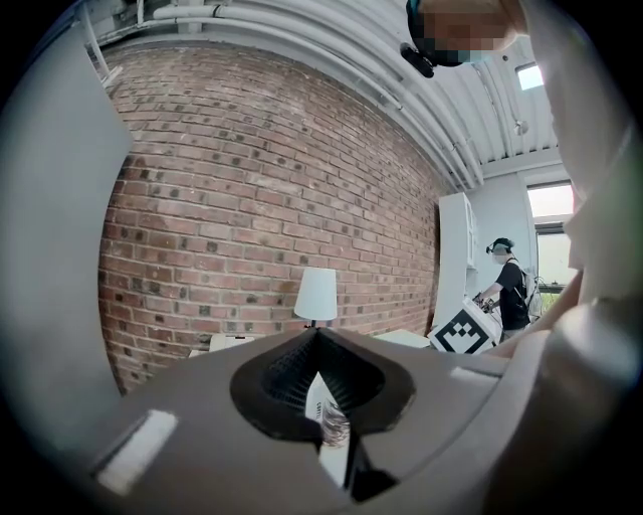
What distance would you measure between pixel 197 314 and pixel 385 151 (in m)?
1.465

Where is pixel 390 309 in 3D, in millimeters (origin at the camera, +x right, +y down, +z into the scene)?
(479, 367, 945)

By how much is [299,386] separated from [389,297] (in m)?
0.996

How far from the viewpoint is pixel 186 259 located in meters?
0.432

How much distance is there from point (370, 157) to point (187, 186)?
1012 mm

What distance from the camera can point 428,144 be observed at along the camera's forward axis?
4.423ft

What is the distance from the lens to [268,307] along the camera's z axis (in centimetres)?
57.0

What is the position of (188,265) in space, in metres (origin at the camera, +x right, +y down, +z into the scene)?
(-0.461, 0.034, 0.435)

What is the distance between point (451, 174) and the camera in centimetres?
183.4

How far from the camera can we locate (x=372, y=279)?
851 mm

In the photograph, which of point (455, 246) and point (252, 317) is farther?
point (455, 246)

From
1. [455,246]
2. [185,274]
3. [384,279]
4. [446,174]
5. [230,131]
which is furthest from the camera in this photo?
[446,174]

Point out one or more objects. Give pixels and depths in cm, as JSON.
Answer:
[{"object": "brick wall", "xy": [251, 181], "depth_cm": 53.9}]

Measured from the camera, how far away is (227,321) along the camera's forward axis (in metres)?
0.494

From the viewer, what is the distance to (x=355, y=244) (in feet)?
2.579

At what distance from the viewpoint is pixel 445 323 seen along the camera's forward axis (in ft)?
0.489

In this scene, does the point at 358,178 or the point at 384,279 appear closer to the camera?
the point at 358,178

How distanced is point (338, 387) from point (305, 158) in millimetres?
797
